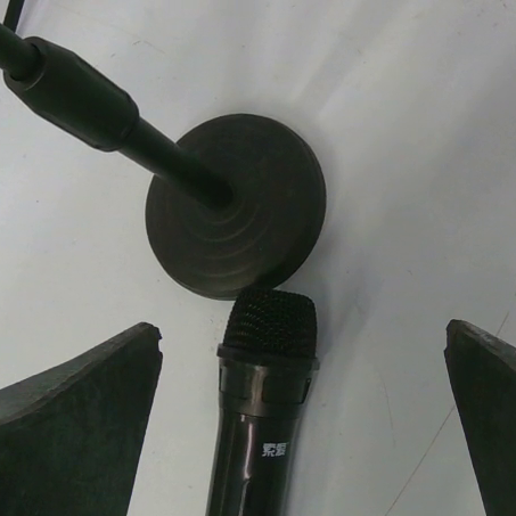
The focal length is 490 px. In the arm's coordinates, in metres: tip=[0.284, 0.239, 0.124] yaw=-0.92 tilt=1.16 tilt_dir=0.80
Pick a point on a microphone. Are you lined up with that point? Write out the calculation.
Microphone: pixel (268, 347)
Where the gripper would land if it went straight down: (371, 358)
Error right in the picture ≈ -0.039 m
Error up in the picture ≈ 0.003 m
Picture right, in the arm's axes = (cos(yaw), sin(yaw)) = (cos(-0.92), sin(-0.92)) = (0.606, -0.796)
Picture up, in the arm's axes = (-sin(yaw), cos(yaw)) = (0.796, 0.606)
Move = error right × picture right + error up × picture up = -0.039 × (0.606, -0.796) + 0.003 × (0.796, 0.606) = (-0.021, 0.033) m
Goal = tip + move = (0.284, 0.239) + (-0.021, 0.033) = (0.263, 0.272) m
Length of the move = √((-0.021)² + 0.033²) = 0.039 m
Lined up (within 0.02 m)? 0.039 ≥ 0.02, so no
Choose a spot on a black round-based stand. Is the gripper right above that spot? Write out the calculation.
Black round-based stand: pixel (227, 250)
Where the gripper would land if it went straight down: (371, 358)
Error right in the picture ≈ -0.075 m
Error up in the picture ≈ 0.060 m
Picture right, in the arm's axes = (cos(yaw), sin(yaw)) = (cos(-0.92), sin(-0.92)) = (0.606, -0.796)
Picture up, in the arm's axes = (-sin(yaw), cos(yaw)) = (0.796, 0.606)
Move = error right × picture right + error up × picture up = -0.075 × (0.606, -0.796) + 0.060 × (0.796, 0.606) = (0.002, 0.096) m
Goal = tip + move = (0.284, 0.239) + (0.002, 0.096) = (0.286, 0.335) m
Length of the move = √(0.002² + 0.096²) = 0.096 m
Lined up (within 0.02 m)? 0.096 ≥ 0.02, so no
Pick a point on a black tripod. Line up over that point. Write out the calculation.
Black tripod: pixel (237, 190)
Where the gripper would land if it went straight down: (371, 358)
Error right in the picture ≈ -0.068 m
Error up in the picture ≈ 0.093 m
Picture right, in the arm's axes = (cos(yaw), sin(yaw)) = (cos(-0.92), sin(-0.92)) = (0.606, -0.796)
Picture up, in the arm's axes = (-sin(yaw), cos(yaw)) = (0.796, 0.606)
Move = error right × picture right + error up × picture up = -0.068 × (0.606, -0.796) + 0.093 × (0.796, 0.606) = (0.033, 0.110) m
Goal = tip + move = (0.284, 0.239) + (0.033, 0.110) = (0.317, 0.349) m
Length of the move = √(0.033² + 0.110²) = 0.115 m
Lined up before moving (within 0.02 m)? 0.115 ≥ 0.02, so no
